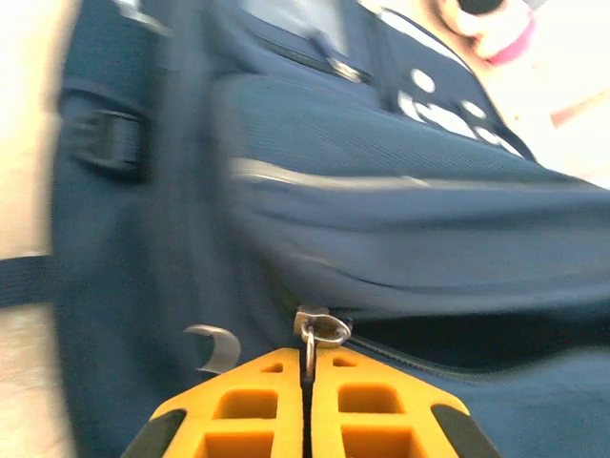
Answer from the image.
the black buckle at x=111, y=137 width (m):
0.041
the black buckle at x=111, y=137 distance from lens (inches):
8.2
